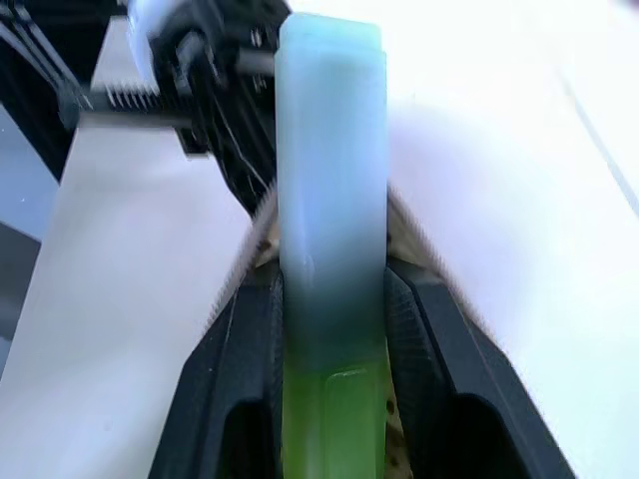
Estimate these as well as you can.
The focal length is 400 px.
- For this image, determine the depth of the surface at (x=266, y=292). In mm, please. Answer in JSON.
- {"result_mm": 74}
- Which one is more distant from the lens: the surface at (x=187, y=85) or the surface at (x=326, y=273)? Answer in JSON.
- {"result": "surface at (x=187, y=85)"}
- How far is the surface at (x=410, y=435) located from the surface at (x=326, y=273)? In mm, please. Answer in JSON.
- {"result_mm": 35}
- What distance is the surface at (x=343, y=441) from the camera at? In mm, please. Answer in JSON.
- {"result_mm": 93}
